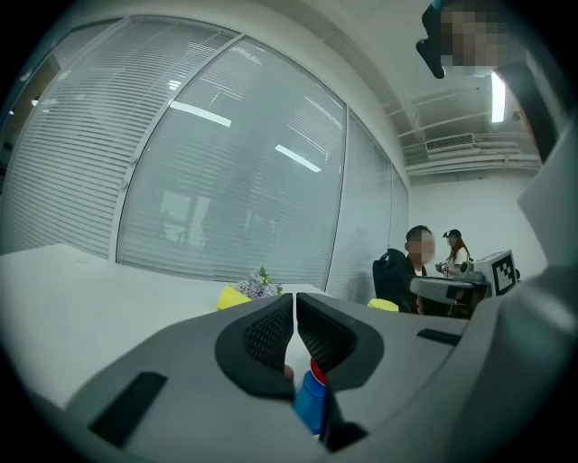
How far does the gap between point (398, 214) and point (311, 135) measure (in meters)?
1.876

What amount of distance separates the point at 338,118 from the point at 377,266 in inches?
48.94

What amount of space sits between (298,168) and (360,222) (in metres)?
0.724

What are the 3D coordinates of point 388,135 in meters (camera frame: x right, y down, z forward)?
(1.602, -1.523, 1.675)

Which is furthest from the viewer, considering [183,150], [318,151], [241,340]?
[318,151]

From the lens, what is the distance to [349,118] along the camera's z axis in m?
1.028

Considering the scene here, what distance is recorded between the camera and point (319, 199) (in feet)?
2.642

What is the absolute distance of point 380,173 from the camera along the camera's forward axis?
1.375m

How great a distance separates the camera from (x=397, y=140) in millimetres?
1996

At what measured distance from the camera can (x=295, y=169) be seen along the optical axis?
2.304 feet

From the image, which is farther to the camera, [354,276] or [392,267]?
[354,276]

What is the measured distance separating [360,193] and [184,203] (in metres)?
1.213

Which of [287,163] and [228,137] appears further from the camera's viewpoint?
[287,163]

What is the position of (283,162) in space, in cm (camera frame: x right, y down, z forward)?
(-3.6, -34.1, 66.0)

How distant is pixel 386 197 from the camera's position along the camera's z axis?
1450 mm

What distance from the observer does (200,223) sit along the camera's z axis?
470 mm

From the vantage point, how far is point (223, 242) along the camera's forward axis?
0.522 m
